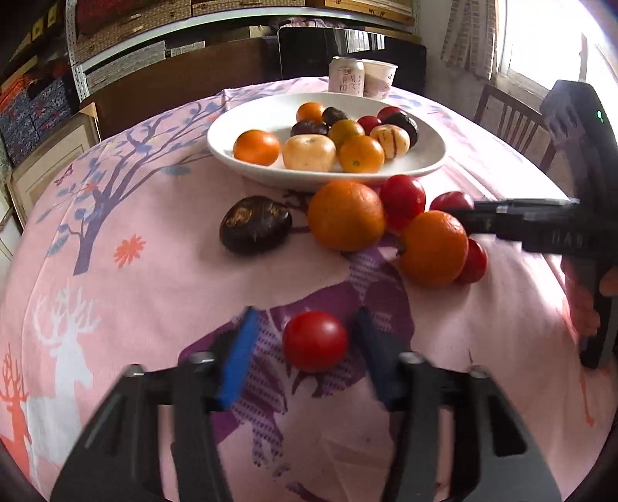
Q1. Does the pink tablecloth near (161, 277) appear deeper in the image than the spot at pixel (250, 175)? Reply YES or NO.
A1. NO.

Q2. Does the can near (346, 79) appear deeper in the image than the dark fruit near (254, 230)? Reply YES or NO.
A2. YES.

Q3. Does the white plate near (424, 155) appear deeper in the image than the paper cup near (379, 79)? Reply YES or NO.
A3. NO.

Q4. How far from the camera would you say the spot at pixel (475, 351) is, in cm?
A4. 10.7

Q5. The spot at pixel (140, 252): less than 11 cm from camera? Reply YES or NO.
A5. NO.

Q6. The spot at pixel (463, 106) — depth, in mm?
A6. 1011

